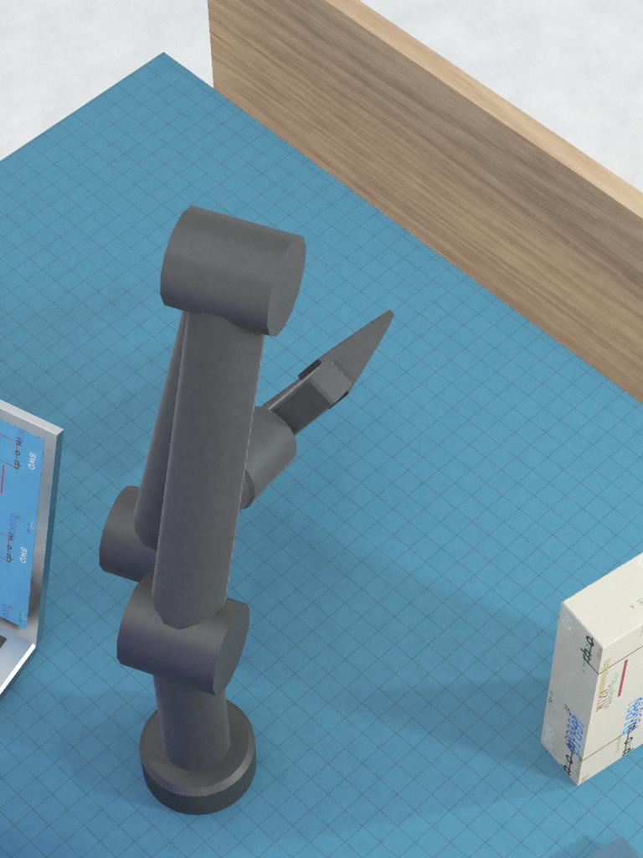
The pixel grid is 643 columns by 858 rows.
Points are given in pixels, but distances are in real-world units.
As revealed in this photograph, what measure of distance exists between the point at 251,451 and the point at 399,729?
0.218m

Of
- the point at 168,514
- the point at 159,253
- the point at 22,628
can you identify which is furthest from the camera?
the point at 159,253

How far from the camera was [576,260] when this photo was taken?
1686mm

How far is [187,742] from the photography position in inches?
53.83

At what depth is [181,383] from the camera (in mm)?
1207

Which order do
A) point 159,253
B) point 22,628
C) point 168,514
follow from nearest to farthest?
1. point 168,514
2. point 22,628
3. point 159,253

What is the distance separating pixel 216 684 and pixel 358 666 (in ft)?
0.726

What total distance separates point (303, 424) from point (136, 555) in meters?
0.160

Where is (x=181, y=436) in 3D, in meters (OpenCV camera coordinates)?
(-0.080, 0.005, 1.216)

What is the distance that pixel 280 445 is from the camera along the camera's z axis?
4.709 ft

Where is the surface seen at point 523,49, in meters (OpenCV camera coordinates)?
(0.284, -0.533, 2.988)

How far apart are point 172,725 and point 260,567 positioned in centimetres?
20.6

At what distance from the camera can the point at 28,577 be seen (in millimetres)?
1454

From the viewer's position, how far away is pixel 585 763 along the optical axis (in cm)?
140.5

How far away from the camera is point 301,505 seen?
1.565 meters

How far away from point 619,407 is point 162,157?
1.463ft

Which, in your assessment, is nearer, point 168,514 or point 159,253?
point 168,514

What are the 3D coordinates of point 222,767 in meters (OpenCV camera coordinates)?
(-0.065, 0.223, 1.399)

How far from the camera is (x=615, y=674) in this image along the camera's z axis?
4.347ft

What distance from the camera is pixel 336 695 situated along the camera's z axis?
1.471 metres

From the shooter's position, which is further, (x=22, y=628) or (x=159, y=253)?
(x=159, y=253)

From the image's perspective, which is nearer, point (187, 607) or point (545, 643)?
point (187, 607)

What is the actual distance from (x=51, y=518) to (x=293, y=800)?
249 mm
